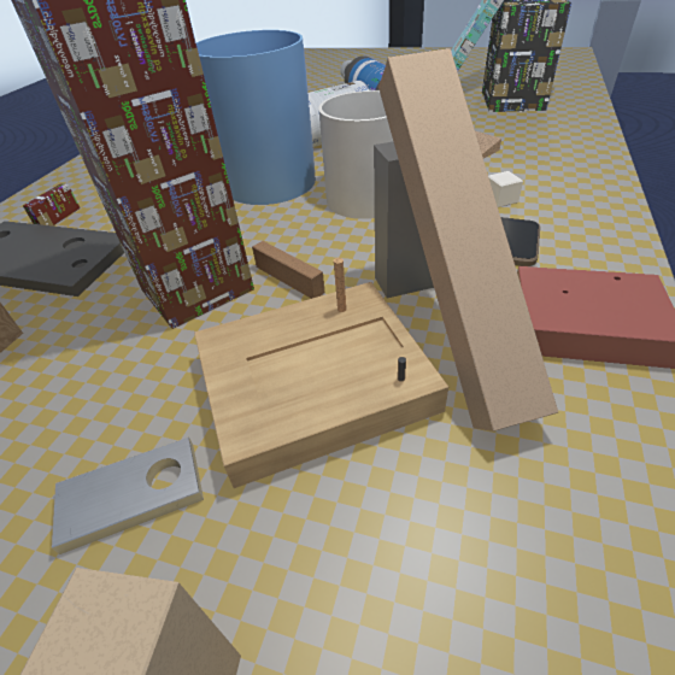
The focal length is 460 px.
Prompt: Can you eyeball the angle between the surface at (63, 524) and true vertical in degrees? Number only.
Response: 90

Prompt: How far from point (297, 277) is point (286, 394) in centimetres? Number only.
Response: 14

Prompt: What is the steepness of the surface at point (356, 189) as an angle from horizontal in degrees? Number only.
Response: 90

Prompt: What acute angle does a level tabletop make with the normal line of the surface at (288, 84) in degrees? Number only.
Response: 0

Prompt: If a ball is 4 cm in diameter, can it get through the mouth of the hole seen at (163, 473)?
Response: no

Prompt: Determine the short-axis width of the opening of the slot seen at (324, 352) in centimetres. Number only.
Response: 3

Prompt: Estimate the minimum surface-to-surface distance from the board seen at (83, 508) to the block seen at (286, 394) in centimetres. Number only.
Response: 2

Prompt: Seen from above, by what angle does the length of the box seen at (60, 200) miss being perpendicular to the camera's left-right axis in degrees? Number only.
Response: 25

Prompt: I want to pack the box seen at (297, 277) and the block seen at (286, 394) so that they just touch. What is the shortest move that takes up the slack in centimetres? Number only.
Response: 3

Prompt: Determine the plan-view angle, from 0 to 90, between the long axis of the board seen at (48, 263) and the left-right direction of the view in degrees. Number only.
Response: 16

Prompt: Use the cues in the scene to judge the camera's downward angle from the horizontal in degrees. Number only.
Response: 44

